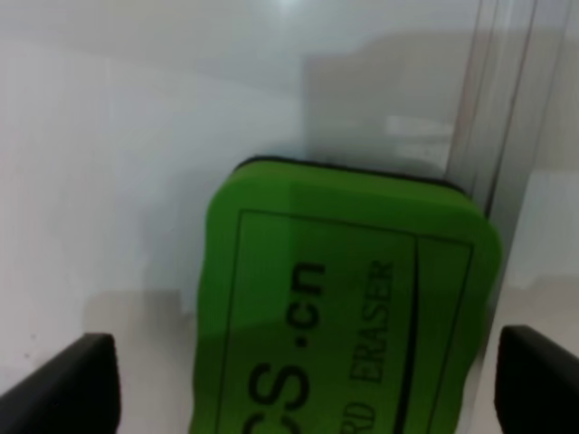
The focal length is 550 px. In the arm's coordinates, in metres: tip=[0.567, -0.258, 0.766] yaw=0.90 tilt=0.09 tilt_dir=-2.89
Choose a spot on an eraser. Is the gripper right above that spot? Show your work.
Eraser: at (344, 307)
Where the gripper would land: (303, 350)
Error right in the picture ≈ 0.008 m
Error up in the picture ≈ 0.010 m
Picture right, in the arm's axes = (cos(yaw), sin(yaw)) = (cos(0.90), sin(0.90)) = (0.622, 0.783)
Picture up, in the arm's axes = (-sin(yaw), cos(yaw)) = (-0.783, 0.622)
Move = error right × picture right + error up × picture up = 0.008 × (0.622, 0.783) + 0.010 × (-0.783, 0.622) = (-0.003, 0.012) m
New position = tip + move = (0.567, -0.258) + (-0.003, 0.012) = (0.564, -0.246) m
Length of the move = √((-0.003)² + 0.012²) = 0.012 m
Lined up (within 0.02 m)? 0.012 < 0.02, so yes
